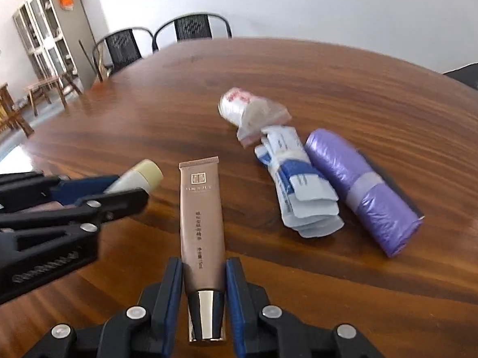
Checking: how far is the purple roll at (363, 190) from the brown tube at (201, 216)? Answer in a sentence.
The brown tube lies at a distance from the purple roll of about 0.096 metres.
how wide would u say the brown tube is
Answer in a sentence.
The real width of the brown tube is roughly 0.021 metres.
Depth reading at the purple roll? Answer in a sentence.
The depth of the purple roll is 0.124 metres.
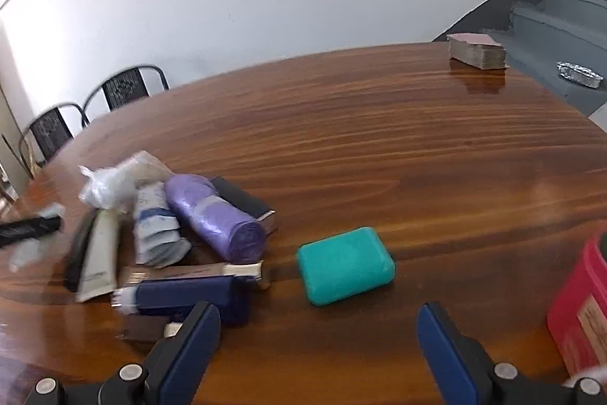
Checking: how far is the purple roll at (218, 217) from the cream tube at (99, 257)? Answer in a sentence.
The cream tube lies at a distance from the purple roll of about 0.118 metres.
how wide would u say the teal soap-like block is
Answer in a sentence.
The real width of the teal soap-like block is roughly 0.051 metres.
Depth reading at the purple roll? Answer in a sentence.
The depth of the purple roll is 0.207 metres.
